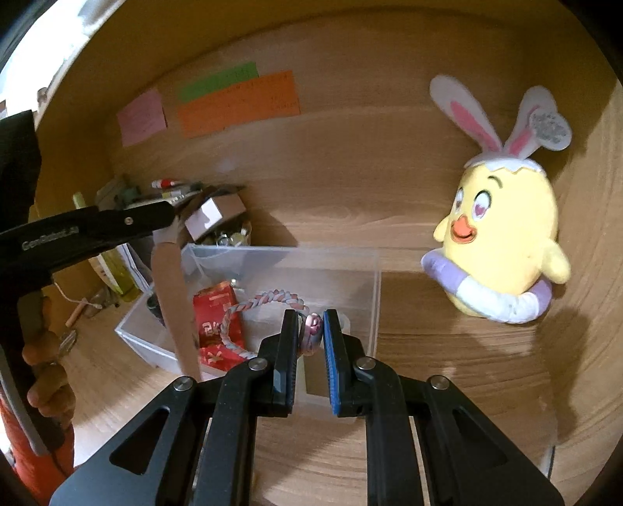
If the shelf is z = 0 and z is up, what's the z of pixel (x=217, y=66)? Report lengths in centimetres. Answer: Roughly 31.5 centimetres
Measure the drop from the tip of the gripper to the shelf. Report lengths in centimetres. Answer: Roughly 11.8 centimetres
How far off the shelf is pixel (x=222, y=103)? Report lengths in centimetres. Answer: Roughly 25.4 centimetres
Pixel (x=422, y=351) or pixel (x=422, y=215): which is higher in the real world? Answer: Pixel (x=422, y=215)
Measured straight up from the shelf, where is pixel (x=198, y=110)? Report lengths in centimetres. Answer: Roughly 25.6 centimetres
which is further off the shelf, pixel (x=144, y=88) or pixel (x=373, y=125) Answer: Pixel (x=144, y=88)
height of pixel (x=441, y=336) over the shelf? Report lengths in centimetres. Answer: Roughly 0.0 centimetres
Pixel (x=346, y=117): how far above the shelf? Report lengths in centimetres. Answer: Roughly 19.9 centimetres
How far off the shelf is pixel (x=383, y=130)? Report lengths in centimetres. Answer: Roughly 18.2 centimetres
